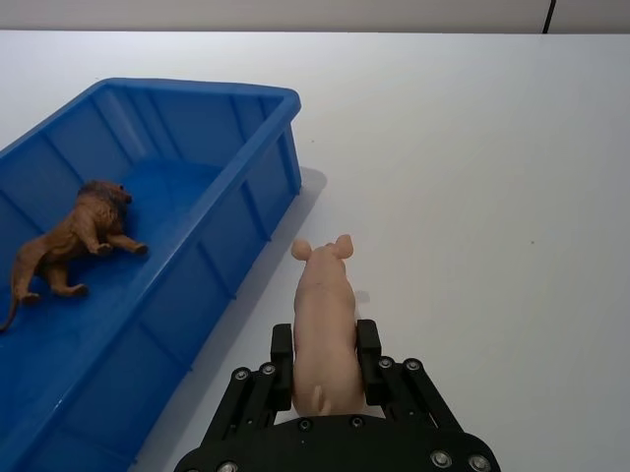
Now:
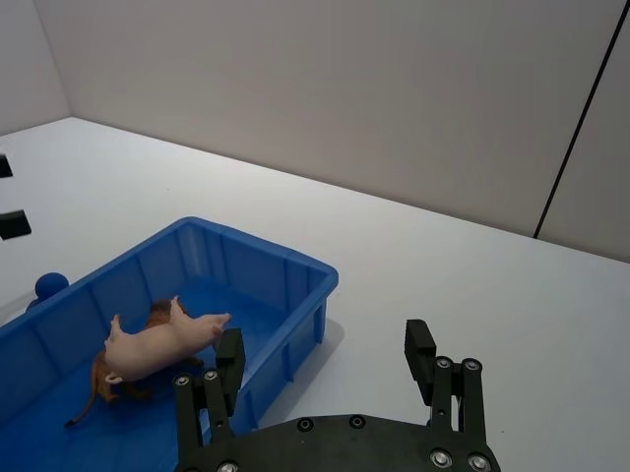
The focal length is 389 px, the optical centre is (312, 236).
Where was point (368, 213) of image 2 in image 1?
[338, 52]
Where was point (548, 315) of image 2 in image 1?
[574, 110]
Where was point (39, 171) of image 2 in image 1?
out of view
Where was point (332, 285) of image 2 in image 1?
[293, 108]
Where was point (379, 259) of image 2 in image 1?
[358, 95]
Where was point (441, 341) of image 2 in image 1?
[446, 164]
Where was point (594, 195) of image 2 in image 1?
out of view
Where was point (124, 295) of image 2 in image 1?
[46, 186]
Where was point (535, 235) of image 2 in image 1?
[544, 30]
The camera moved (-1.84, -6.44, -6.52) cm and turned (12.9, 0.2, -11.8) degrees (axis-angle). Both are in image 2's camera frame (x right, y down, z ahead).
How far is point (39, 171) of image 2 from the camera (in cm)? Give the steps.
In image 1: out of view, so can't triangulate
Depth: about 64.1 cm
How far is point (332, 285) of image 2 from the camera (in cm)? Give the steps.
In image 1: (293, 108)
Lens distortion: small
Corrected for the turn = (293, 108) rotated by (-12.9, -0.2, 11.8) degrees = (309, 198)
Disparity in y = 198 - 285 = -87 px
Pixels from centre = 198 - 236 = -38 px
Depth = (focal length * move down - pixels from centre * move ahead) / disparity = (389 * (-6.44) - (-38) * (-6.52)) / (-87) = (-2505.16 - 247.76) / (-87) = -2752.92 / (-87) = 31.6 cm
